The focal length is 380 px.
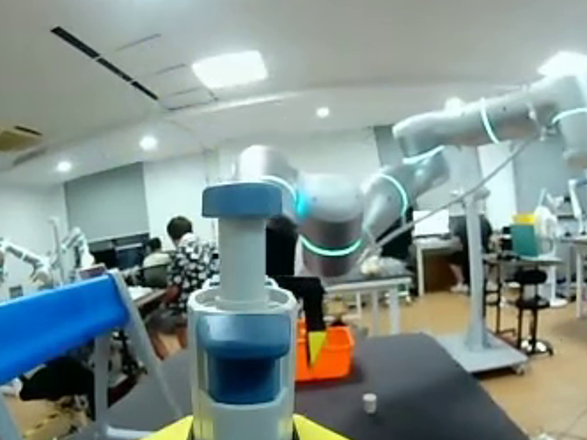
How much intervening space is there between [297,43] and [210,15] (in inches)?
35.71

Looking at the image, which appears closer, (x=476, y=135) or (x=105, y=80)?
(x=476, y=135)

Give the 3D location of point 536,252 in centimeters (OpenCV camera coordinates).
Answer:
(177.8, 15.9, 232.6)

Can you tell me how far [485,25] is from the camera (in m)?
2.684

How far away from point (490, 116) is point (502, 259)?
2234mm

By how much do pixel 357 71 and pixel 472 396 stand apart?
12.502 feet

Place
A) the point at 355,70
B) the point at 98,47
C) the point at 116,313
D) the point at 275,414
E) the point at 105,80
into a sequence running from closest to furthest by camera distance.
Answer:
1. the point at 275,414
2. the point at 116,313
3. the point at 98,47
4. the point at 105,80
5. the point at 355,70

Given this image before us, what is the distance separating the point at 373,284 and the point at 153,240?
3989mm

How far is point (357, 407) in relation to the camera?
56.1cm

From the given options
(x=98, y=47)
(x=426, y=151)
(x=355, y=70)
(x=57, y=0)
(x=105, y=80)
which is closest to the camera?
(x=426, y=151)

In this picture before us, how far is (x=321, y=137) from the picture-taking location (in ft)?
18.631

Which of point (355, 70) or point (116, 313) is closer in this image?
point (116, 313)

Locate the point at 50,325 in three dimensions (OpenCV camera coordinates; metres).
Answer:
(-0.239, 0.099, 0.305)

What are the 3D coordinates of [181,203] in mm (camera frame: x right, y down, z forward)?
(-1731, -287, 5720)

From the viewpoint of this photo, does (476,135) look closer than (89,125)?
Yes

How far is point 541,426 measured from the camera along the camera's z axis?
1.401 meters

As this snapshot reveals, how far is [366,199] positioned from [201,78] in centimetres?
307.1

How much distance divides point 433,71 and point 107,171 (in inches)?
201.97

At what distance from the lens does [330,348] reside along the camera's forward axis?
69.1 cm

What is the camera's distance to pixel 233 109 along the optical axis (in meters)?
4.183

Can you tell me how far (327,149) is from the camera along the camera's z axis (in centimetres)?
567.1

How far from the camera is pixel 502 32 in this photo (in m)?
2.764

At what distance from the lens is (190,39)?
8.700ft
